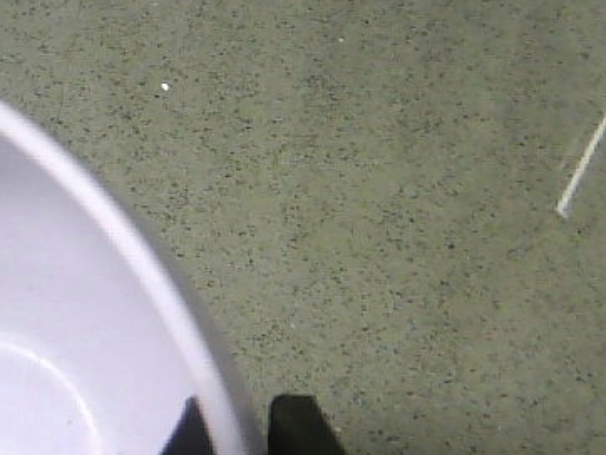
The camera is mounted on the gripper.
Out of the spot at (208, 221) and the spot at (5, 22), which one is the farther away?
the spot at (5, 22)
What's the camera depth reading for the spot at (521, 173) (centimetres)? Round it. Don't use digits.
fifty centimetres
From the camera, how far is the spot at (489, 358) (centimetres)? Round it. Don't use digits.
forty-four centimetres
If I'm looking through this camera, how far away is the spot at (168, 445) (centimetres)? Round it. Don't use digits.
ten centimetres
